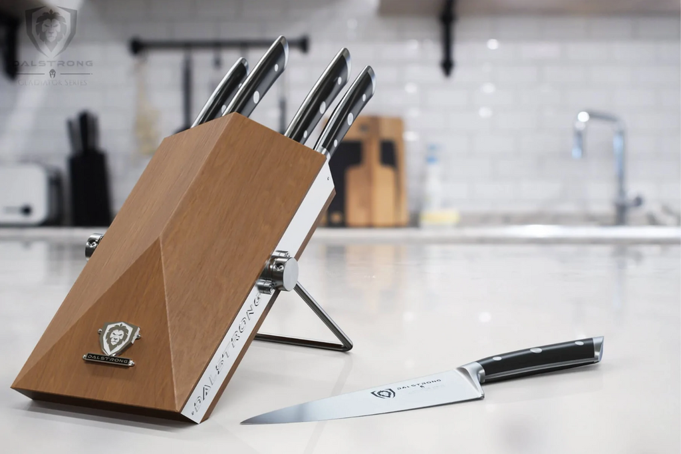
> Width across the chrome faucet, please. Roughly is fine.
17 centimeters
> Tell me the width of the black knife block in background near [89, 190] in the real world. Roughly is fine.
13 centimeters
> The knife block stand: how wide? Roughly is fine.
13 centimeters
